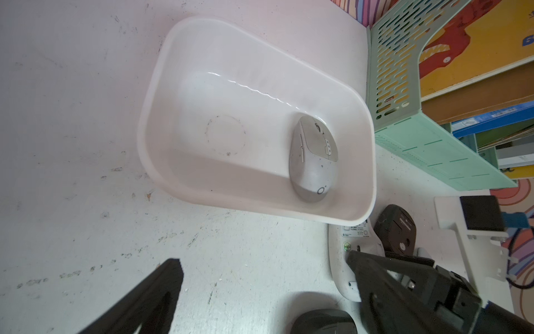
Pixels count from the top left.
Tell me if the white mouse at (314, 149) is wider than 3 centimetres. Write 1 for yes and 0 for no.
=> 1
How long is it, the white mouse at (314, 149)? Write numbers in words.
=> Eleven centimetres.
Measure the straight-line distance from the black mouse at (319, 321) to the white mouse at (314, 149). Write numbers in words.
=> Eighteen centimetres.
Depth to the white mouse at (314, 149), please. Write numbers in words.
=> Twenty-three centimetres.
